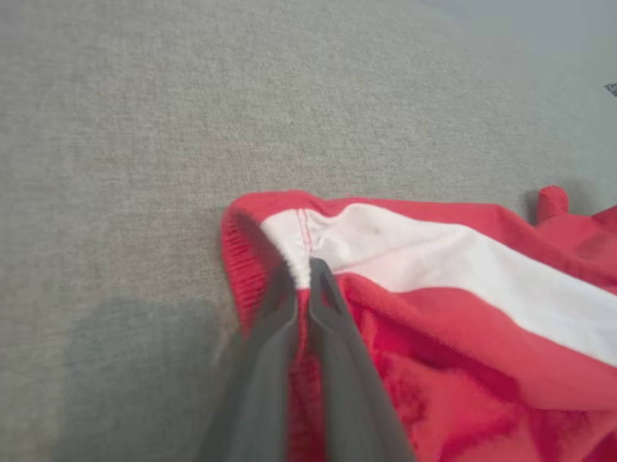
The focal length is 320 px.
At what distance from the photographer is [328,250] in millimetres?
106

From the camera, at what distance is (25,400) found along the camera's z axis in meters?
0.07

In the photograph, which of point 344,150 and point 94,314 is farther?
point 344,150

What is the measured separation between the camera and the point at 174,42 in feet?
0.43

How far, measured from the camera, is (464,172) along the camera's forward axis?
180mm

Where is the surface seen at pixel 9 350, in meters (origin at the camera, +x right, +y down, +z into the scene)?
(-0.075, 0.030, 0.075)

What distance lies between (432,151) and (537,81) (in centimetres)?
21.3

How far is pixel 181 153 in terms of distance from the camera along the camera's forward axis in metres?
0.11

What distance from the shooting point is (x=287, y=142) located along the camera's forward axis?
0.442 feet

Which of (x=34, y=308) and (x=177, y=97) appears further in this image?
(x=177, y=97)

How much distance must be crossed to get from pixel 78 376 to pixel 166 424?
26mm

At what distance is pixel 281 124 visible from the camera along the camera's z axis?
13.7cm

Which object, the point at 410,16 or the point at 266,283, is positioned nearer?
the point at 266,283

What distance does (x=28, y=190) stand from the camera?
8.9 centimetres

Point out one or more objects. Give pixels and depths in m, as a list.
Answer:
- garment [475,308]: 0.108 m

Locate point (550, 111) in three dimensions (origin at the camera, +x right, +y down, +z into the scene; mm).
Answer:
(214, -106, 277)

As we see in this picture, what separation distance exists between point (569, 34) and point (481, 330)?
35.31 inches

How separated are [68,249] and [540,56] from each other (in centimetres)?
43.3
